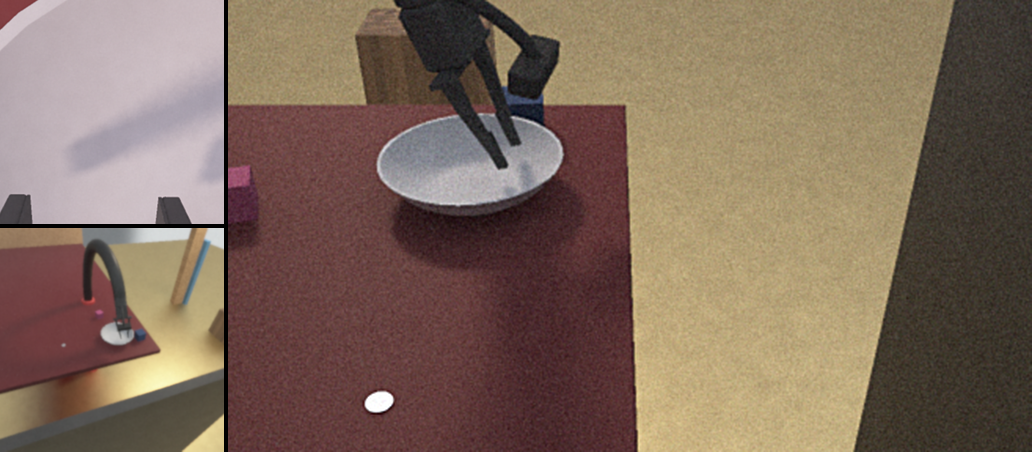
need distance the spot at (x=77, y=54) to the spot at (x=204, y=6)
[inches] Answer in JSON. -> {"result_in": 1.2}
How much distance separates the camera from the bowl at (x=134, y=129) (inches)? Answer in JSON. -> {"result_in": 4.2}
Straight-line distance, the spot at (x=110, y=11) to the bowl at (x=134, y=129) (inches)? Answer in JSON. -> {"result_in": 1.5}
So how far is the spot at (x=123, y=73) from the spot at (x=45, y=134) (inches)? Answer in JSON. -> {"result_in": 1.0}
how far away is the spot at (x=45, y=134) from the camera in this shot
[inches] Answer in JSON. -> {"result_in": 3.9}
How far is the spot at (x=123, y=73) from where the picture was taken (inches)? Answer in JSON. -> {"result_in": 3.7}
Looking at this photo, is the spot at (x=102, y=182) or the spot at (x=77, y=54) farther from where the picture was taken? Answer in JSON. -> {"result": "spot at (x=102, y=182)"}
